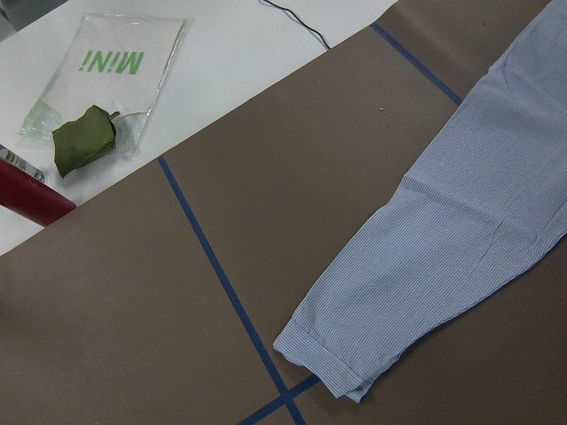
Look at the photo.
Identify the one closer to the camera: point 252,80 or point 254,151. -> Point 254,151
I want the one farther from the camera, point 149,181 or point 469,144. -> Point 149,181
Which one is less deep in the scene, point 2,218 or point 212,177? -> Point 212,177
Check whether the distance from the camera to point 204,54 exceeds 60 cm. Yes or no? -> Yes
